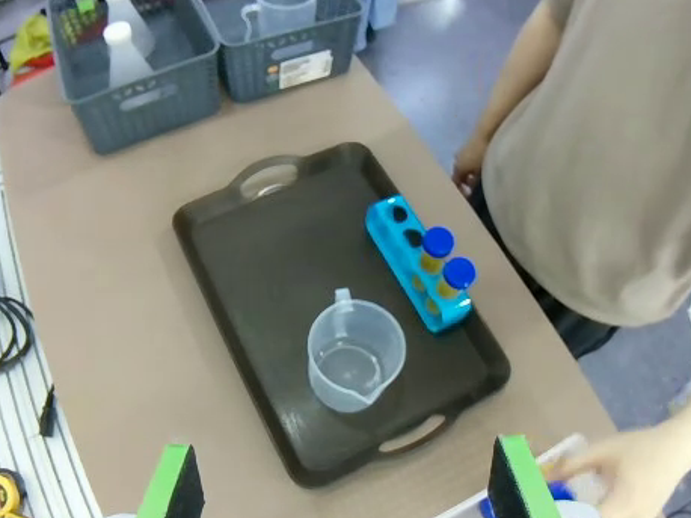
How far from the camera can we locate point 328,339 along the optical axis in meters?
0.59

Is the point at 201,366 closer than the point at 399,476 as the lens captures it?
No

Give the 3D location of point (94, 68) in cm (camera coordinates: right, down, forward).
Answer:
(-42.4, -33.0, 82.9)

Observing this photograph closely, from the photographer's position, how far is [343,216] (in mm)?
723

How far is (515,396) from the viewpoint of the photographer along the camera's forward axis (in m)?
0.63

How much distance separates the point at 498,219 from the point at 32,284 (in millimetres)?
655

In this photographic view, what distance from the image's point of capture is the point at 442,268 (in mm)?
628

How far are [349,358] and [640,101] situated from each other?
43.0cm

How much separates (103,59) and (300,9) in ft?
1.18

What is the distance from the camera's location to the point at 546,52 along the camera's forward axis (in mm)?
684

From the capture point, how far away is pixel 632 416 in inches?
59.90

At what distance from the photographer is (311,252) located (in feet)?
2.28

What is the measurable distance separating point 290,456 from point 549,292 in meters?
0.43

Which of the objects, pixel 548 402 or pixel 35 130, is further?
pixel 35 130

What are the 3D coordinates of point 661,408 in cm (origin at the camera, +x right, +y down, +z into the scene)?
(103.7, 47.1, 153.8)

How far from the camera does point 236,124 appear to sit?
792 millimetres

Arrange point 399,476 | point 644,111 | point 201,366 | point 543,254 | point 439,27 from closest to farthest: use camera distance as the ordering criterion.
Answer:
point 644,111
point 399,476
point 201,366
point 543,254
point 439,27

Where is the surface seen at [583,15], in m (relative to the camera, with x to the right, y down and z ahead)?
(0.265, -0.276, 0.534)

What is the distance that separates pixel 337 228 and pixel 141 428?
350 millimetres

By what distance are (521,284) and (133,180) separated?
1.813 ft

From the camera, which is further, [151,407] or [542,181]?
[542,181]

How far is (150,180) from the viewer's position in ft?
2.41

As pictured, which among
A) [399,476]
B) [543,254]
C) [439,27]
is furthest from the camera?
[439,27]
